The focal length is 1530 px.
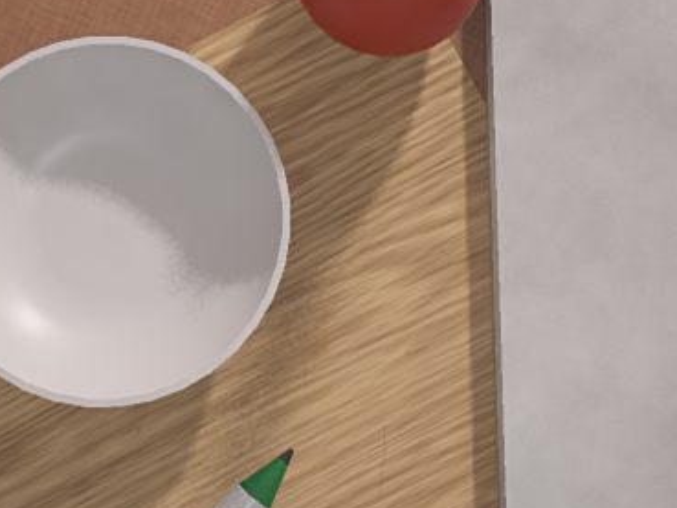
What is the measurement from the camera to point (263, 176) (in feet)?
1.931

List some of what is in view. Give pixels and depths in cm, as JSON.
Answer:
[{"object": "bowl", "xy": [105, 220], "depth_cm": 60.5}]

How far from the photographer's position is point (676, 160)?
606 mm

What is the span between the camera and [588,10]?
60.8cm

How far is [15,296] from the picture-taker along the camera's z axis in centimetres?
59.7

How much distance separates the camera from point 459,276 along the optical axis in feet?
2.009

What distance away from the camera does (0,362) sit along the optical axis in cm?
57.5

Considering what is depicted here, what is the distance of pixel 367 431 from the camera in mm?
608
